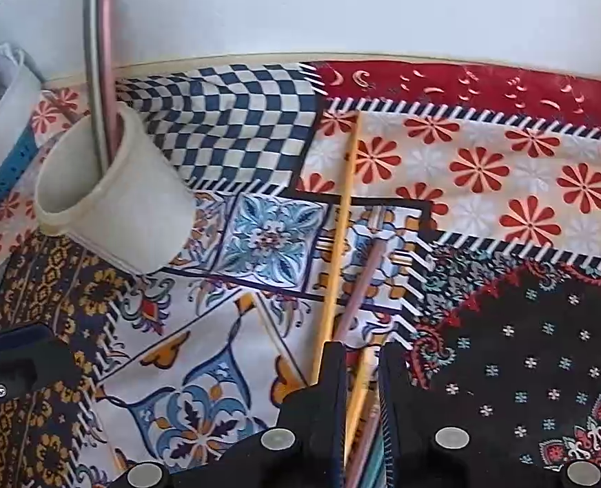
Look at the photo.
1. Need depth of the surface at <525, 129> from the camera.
10.4 inches
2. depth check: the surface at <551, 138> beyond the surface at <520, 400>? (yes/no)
Yes
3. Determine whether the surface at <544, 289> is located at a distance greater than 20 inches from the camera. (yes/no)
No
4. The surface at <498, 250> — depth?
9.2 inches
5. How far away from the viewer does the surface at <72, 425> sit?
10.5 inches
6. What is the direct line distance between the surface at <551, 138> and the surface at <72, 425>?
16.1 inches
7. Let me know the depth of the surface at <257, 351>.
9.9 inches
